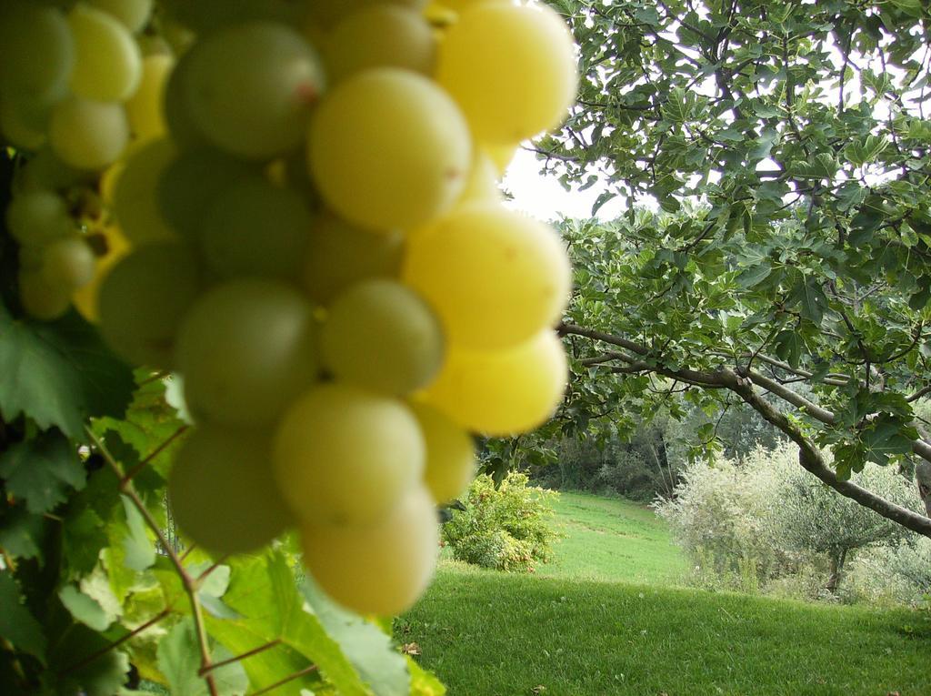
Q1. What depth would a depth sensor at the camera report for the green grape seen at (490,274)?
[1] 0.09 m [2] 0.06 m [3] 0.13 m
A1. 3

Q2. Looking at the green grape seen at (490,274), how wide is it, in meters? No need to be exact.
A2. 0.02 m

